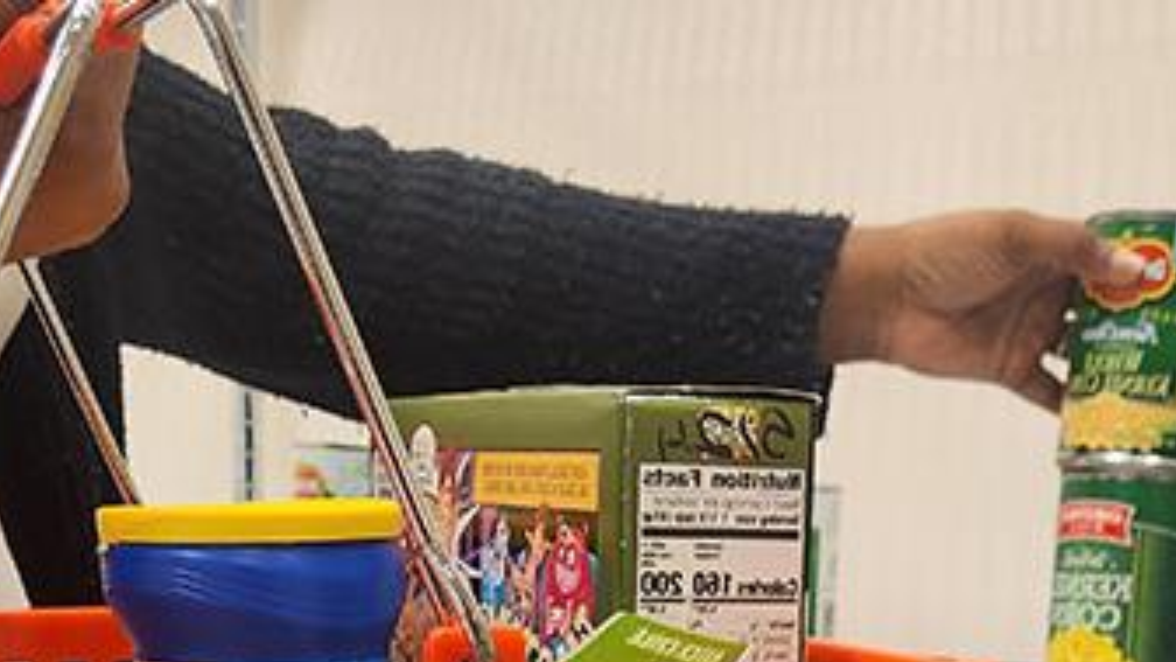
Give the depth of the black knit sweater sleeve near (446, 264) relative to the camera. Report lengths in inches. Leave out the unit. 34.9
